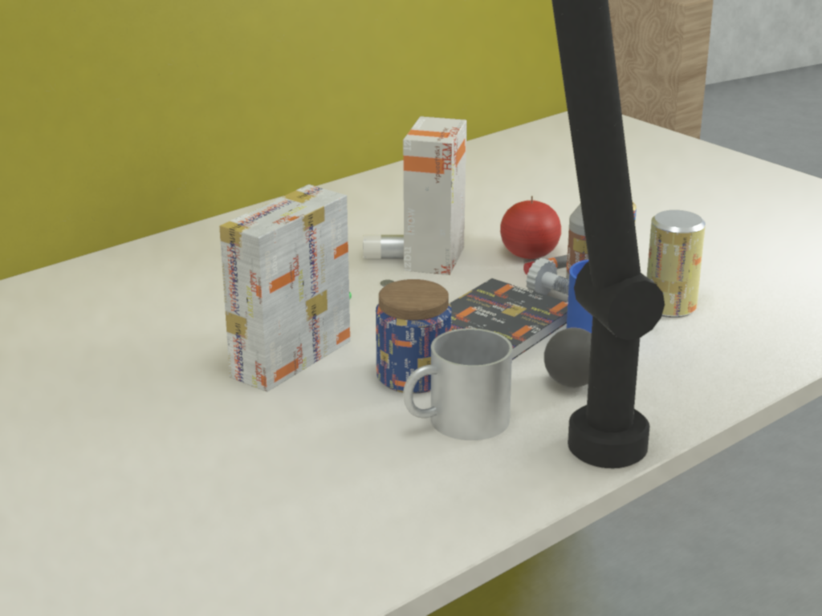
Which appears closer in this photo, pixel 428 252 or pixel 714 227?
pixel 428 252

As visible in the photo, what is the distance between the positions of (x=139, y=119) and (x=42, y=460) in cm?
61.0

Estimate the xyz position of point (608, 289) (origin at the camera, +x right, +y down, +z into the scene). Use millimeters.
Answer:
(191, -18, 1335)

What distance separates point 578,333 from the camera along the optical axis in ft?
5.04

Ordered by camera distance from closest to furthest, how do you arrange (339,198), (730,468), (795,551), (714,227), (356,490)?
(356,490) → (339,198) → (714,227) → (795,551) → (730,468)

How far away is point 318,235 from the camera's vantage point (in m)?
1.55

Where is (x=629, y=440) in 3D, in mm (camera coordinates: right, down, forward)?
(223, 135, 1399)

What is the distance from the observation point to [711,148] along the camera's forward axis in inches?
89.42

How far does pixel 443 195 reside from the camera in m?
1.78

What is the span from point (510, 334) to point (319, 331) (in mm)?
229

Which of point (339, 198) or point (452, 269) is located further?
point (452, 269)

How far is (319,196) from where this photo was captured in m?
1.57

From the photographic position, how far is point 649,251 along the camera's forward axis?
170.6 centimetres

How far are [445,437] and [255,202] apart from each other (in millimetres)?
711

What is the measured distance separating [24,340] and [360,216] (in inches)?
21.83

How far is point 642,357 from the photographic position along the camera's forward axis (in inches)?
64.06

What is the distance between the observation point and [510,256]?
1887mm
